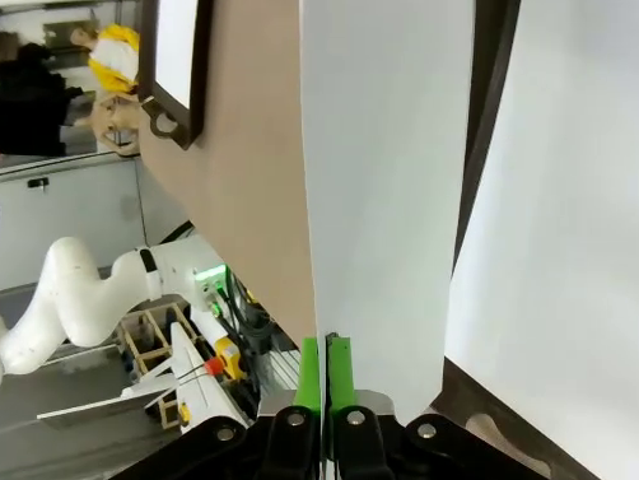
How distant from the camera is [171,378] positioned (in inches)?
41.95

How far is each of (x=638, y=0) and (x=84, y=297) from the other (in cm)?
93.1

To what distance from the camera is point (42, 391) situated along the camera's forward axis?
3.278 m

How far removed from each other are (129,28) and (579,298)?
4.418m

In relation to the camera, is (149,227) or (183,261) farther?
(149,227)

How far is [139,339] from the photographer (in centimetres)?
371.3

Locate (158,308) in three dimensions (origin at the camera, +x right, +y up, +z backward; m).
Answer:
(-1.397, -0.599, -3.807)

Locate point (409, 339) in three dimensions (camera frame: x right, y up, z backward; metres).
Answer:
(0.040, -0.045, -0.200)

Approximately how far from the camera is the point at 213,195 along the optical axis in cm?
68.2

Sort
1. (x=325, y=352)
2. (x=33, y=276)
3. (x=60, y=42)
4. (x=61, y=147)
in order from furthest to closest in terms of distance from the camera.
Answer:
(x=33, y=276), (x=61, y=147), (x=60, y=42), (x=325, y=352)

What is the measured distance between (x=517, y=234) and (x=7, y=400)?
4116mm

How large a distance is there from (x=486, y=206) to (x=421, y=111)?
16.5 centimetres

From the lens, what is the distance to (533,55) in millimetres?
244

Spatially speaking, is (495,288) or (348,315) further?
(495,288)

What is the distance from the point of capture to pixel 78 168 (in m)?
4.172

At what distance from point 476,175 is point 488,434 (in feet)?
0.658

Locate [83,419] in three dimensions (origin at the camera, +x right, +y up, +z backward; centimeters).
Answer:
(-188.4, -143.7, -314.8)

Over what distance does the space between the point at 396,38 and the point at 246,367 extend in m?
0.980

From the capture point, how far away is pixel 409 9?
0.137m

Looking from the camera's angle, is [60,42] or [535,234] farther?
[60,42]

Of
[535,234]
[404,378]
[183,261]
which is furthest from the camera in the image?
[183,261]

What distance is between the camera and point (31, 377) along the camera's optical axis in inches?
132.66

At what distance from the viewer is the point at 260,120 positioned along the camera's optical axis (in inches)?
20.80
